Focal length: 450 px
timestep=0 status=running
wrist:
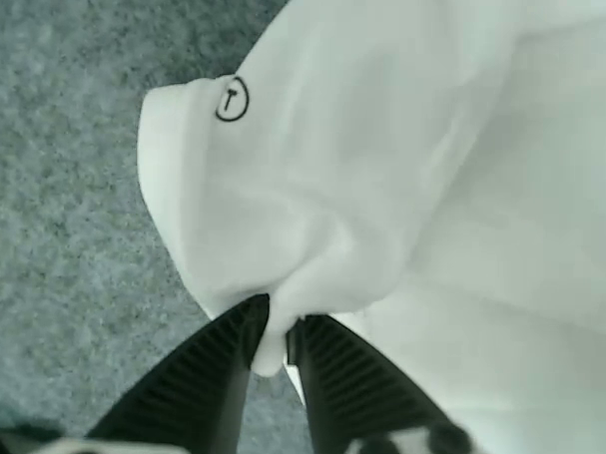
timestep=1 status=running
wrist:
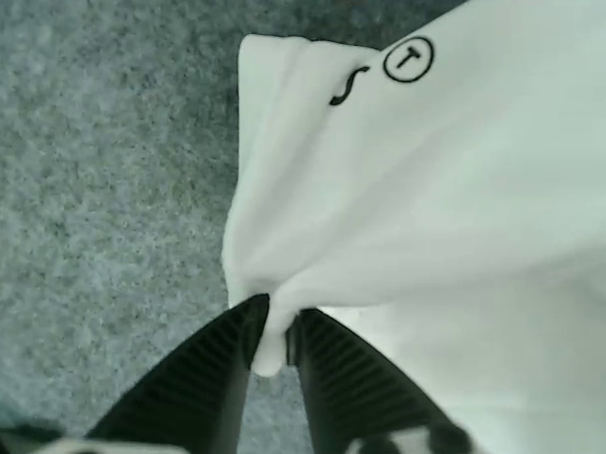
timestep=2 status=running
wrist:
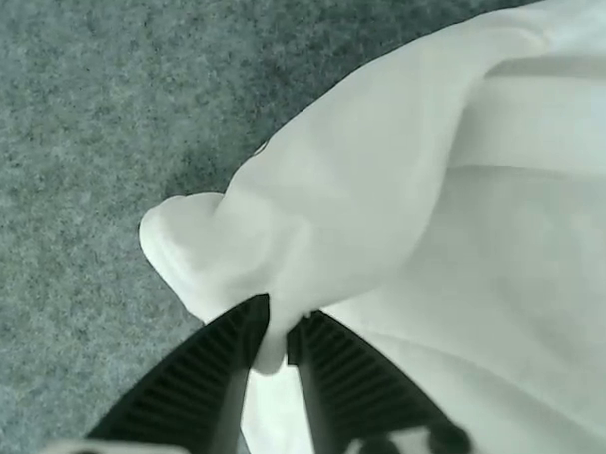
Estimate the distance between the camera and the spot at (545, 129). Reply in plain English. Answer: I'd estimate 14.5 cm.
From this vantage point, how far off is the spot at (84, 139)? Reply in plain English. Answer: It's about 18.0 cm away.
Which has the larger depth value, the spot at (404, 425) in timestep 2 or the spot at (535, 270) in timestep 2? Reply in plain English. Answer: Farther: the spot at (535, 270) in timestep 2
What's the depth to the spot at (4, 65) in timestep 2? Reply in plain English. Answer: 18.0 cm or so.
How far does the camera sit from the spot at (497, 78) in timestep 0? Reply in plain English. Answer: Its depth is about 12.3 cm.
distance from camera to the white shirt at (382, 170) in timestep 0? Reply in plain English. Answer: About 12.9 cm.
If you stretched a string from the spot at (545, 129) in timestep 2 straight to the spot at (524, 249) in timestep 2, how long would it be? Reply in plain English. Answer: Just about 4.0 cm.
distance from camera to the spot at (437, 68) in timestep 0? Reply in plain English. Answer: It's roughly 12.1 cm from the lens.
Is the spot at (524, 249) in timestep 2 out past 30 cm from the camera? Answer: No.
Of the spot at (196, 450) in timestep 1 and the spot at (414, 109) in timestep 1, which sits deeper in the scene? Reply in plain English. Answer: The more distant is the spot at (414, 109) in timestep 1.
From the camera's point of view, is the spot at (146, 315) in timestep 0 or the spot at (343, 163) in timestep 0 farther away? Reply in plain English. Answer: The more distant is the spot at (146, 315) in timestep 0.
